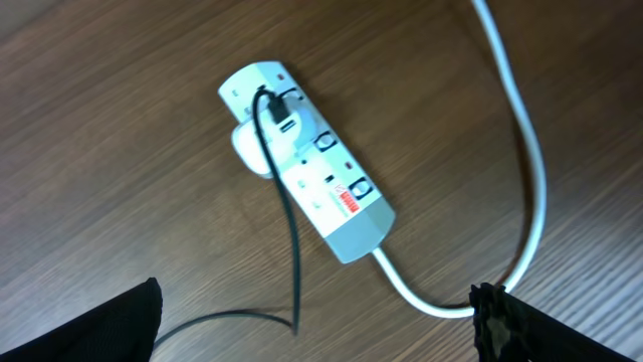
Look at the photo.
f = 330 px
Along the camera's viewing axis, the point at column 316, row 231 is 31 centimetres out.
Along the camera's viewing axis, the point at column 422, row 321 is 29 centimetres out.
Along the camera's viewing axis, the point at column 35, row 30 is 36 centimetres out.
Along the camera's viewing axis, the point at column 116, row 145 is 33 centimetres out.
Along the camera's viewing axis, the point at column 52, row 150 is 34 centimetres out.
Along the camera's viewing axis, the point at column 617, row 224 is 30 centimetres out.
